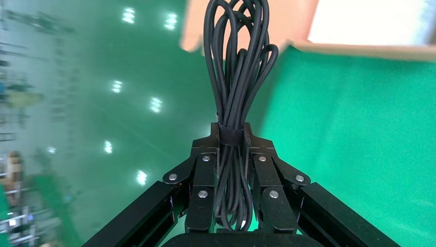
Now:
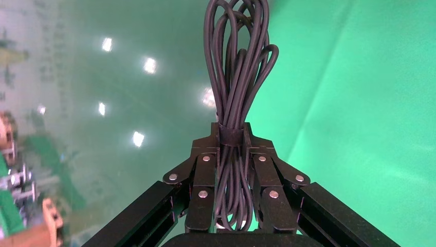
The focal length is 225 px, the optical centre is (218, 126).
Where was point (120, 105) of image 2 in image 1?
[127, 144]
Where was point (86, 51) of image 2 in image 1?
[97, 92]
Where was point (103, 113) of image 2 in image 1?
[109, 153]
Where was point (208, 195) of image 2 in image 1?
on the gripper
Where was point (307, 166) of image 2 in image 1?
hidden
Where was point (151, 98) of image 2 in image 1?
[158, 139]
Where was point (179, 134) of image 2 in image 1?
hidden
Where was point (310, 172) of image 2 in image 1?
hidden
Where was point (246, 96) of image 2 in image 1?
on the gripper
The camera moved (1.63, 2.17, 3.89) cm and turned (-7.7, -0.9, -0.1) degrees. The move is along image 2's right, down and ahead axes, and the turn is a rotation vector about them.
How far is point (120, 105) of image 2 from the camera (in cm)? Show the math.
Match in image 1: (127, 144)
Lens distortion: small
Without the rotation = (127, 144) rotated by (7.7, 0.9, 0.1) degrees = (131, 114)
Shift in x = 131 − 120 = 11 px
Pixels from centre = 131 − 218 = -87 px
Depth = (focal length × move right − pixels from centre × move ahead) ÷ shift = (225 × 1.63 − (-87) × 3.89) ÷ 11 = (366.75 − (-338.43)) ÷ 11 = 705.18 ÷ 11 = 64.1 cm
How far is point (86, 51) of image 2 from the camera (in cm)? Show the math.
Match in image 1: (97, 92)
Lens distortion: small
Without the rotation = (97, 92) rotated by (7.7, 0.9, 0.1) degrees = (98, 60)
Shift in x = 98 − 86 = 12 px
Pixels from centre = 98 − 218 = -120 px
Depth = (focal length × move right − pixels from centre × move ahead) ÷ shift = (225 × 1.63 − (-120) × 3.89) ÷ 12 = (366.75 − (-466.8)) ÷ 12 = 833.55 ÷ 12 = 69.5 cm
